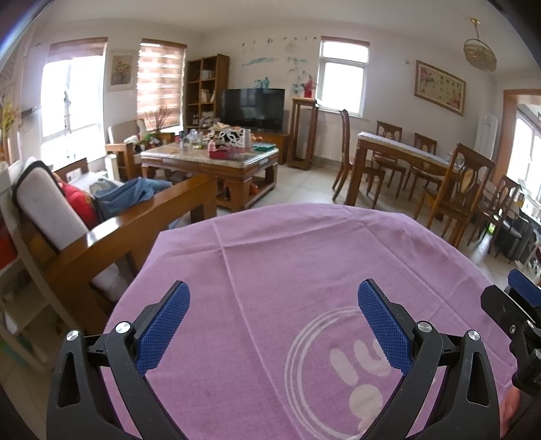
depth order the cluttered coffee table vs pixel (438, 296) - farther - The cluttered coffee table
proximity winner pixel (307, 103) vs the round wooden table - Not found
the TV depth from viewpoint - 3.1 meters
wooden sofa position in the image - (112, 233)
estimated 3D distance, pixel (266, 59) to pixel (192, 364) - 4.0 meters
